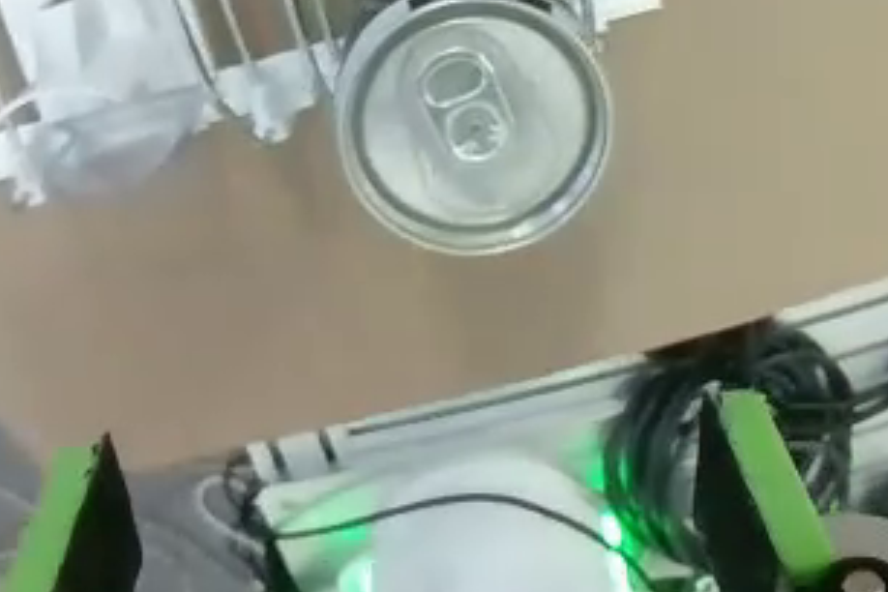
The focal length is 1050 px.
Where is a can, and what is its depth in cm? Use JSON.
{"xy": [471, 97], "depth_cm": 20.1}
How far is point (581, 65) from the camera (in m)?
0.197
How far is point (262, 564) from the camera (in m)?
0.604
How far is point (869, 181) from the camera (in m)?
0.364
